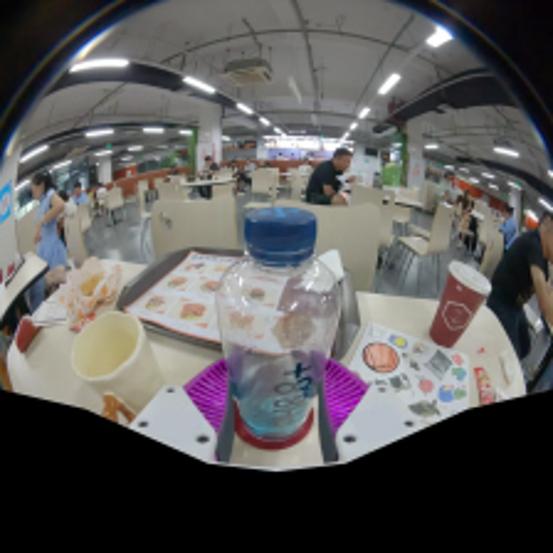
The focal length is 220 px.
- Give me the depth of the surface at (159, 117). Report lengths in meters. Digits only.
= 4.696
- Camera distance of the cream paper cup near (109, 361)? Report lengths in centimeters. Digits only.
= 17.0
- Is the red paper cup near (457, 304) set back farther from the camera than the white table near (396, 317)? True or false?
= false
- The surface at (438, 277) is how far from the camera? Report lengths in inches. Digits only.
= 81.3
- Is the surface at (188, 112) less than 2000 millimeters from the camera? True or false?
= false
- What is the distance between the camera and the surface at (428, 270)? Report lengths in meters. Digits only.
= 2.229
